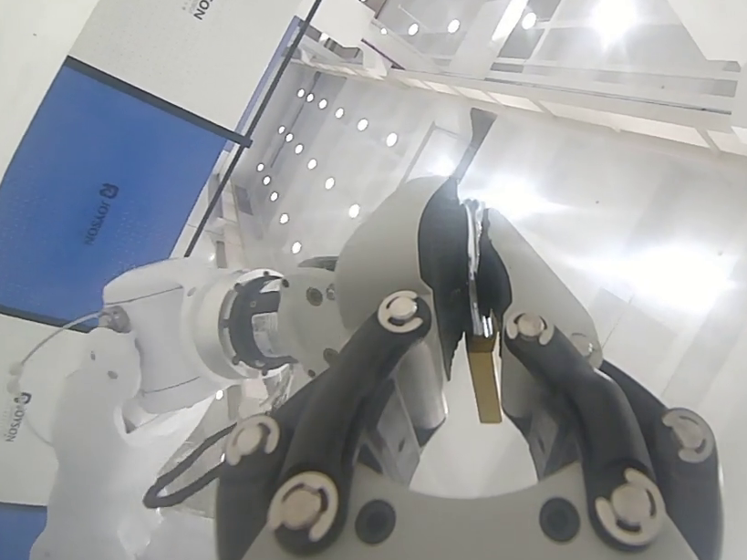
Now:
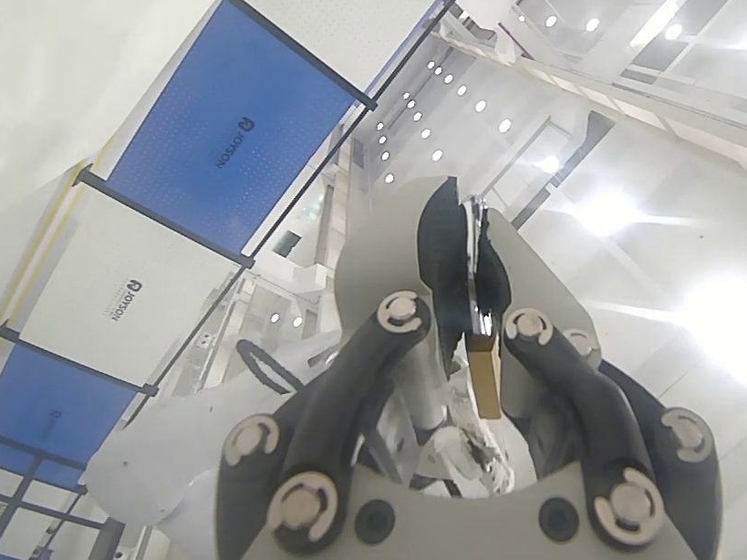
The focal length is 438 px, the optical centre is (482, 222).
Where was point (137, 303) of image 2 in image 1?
[30, 416]
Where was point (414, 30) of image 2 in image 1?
[274, 60]
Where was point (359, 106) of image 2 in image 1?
[232, 148]
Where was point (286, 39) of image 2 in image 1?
[137, 92]
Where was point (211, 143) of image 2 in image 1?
[74, 220]
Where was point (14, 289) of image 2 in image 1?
out of view
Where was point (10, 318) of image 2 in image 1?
out of view
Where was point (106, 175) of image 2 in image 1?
out of view
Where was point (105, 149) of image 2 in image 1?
out of view
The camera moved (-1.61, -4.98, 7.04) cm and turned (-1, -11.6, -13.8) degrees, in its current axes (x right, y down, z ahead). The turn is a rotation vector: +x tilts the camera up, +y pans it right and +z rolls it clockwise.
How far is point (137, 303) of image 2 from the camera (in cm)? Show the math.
In image 1: (30, 416)
Lens distortion: too large to triangulate
Estimated depth ≈ 329.3 cm
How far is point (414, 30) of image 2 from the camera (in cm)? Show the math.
In image 1: (274, 60)
Lens distortion: small
Without the rotation = (274, 60) rotated by (1, 11.6, 13.8) degrees = (414, 29)
Parallax in y = 29 − 30 = -1 px, too small to triangulate
Estimated depth ≈ 283.3 cm
